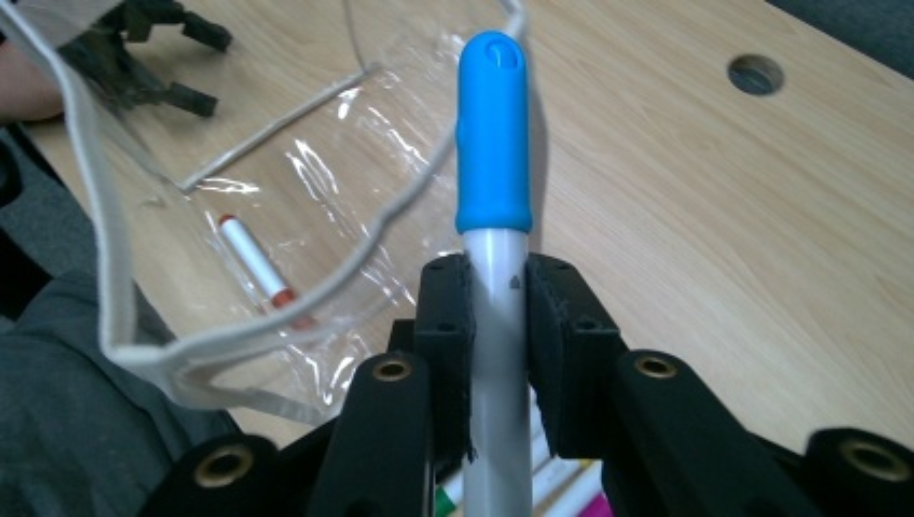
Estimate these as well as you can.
**Is the blue-capped marker at (492, 141) small enough across to fit a 3 cm opening? (yes/no)**
Yes

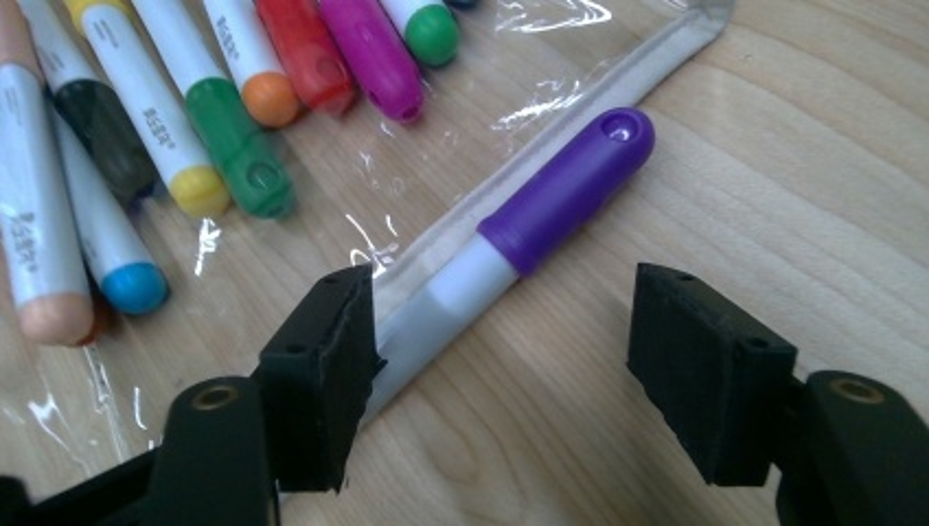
**Is the purple marker at (575, 183) small enough across to fit a 3 cm opening? (yes/no)**
Yes

